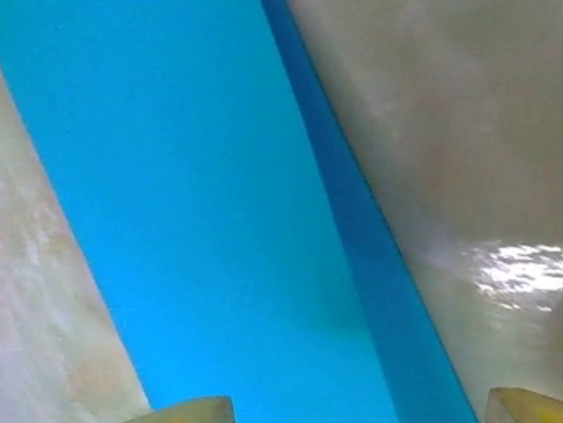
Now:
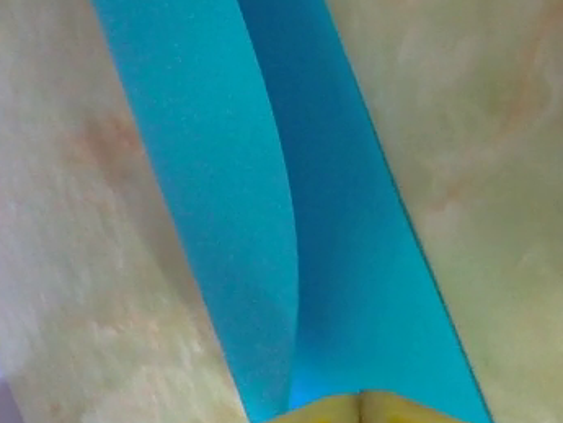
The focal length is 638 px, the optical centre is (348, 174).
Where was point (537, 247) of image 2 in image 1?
[412, 1]
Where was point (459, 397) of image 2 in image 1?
[329, 224]
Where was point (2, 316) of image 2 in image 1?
out of view
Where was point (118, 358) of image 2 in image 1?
out of view
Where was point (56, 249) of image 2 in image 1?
out of view
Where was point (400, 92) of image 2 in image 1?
out of view
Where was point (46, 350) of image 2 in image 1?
out of view
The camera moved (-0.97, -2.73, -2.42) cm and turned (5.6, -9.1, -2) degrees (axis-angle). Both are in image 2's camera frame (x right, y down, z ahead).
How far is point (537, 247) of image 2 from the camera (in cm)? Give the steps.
Same point in image 1: (412, 1)
Lens distortion: small
With the camera's turn undone = (412, 1) rotated by (-5.6, 9.1, 2) degrees = (519, 67)
Parallax in y = 67 - 247 = -180 px
Pixels from centre = 67 - 174 = -107 px
Depth = (focal length * move down - pixels from centre * move ahead) / parallax = (638 * (-2.73) - (-107) * (-2.42)) / (-180) = (-1741.74 - 258.94) / (-180) = -2000.68 / (-180) = 11.1 cm
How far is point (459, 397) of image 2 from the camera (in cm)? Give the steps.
Same point in image 1: (329, 224)
Lens distortion: small
With the camera's turn undone = (329, 224) rotated by (-5.6, 9.1, 2) degrees = (428, 289)
Parallax in y = 289 - 397 = -108 px
Pixels from centre = 289 - 174 = 115 px
Depth = (focal length * move down - pixels from centre * move ahead) / parallax = (638 * (-2.73) - 115 * (-2.42)) / (-108) = (-1741.74 - (-278.3)) / (-108) = -1463.44 / (-108) = 13.6 cm
